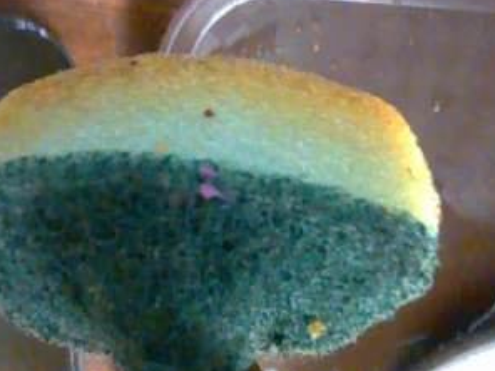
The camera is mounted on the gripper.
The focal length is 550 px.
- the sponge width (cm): 6
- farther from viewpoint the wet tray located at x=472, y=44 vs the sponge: wet tray
